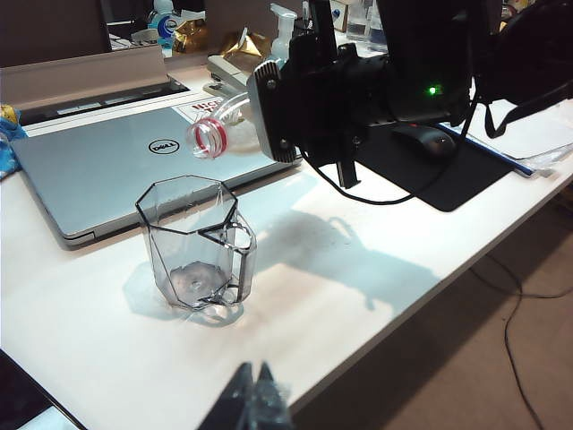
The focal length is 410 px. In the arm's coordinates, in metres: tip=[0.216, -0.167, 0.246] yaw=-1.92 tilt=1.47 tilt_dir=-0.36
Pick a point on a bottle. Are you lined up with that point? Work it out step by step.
Bottle: at (219, 134)
Where the gripper would land if it went straight down: below the picture
Offset right in the picture ≈ -0.052 m
Offset up in the picture ≈ 0.261 m
Picture right, in the arm's axes = (cos(yaw), sin(yaw)) = (cos(-1.92), sin(-1.92)) = (-0.342, -0.940)
Picture up, in the arm's axes = (-sin(yaw), cos(yaw)) = (0.940, -0.342)
Move = offset right * picture right + offset up * picture up = -0.052 * (-0.342, -0.940) + 0.261 * (0.940, -0.342) = (0.263, -0.040) m
New position = tip + move = (0.216, -0.167) + (0.263, -0.040) = (0.479, -0.207) m
Length of the move = sqrt(0.263^2 + (-0.040)^2) = 0.266 m
Lined up (within 0.02 m)? 0.266 >= 0.02, so no
